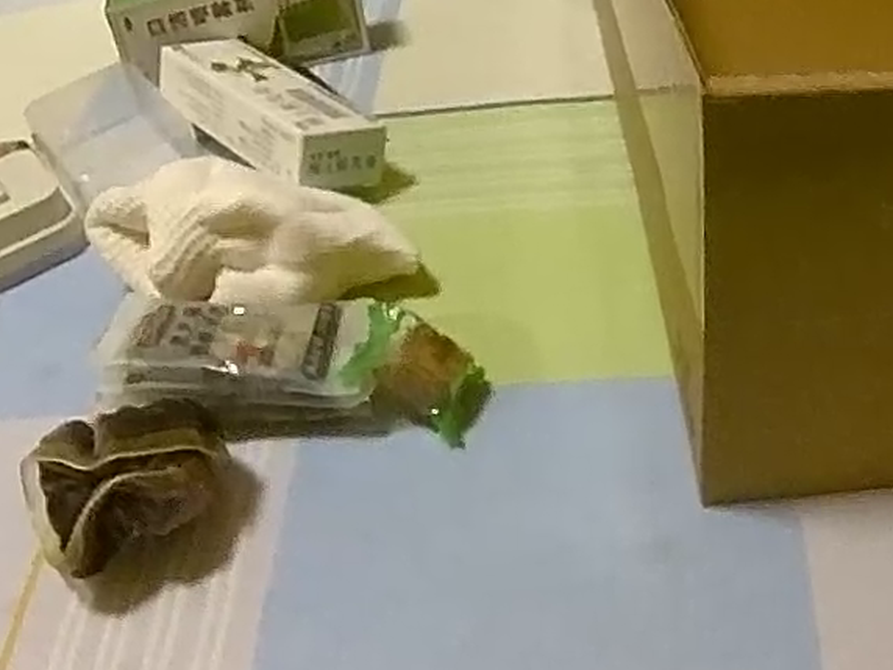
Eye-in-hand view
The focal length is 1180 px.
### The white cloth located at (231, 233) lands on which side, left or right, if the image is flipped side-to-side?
Right

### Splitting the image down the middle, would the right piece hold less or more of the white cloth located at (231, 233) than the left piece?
Less

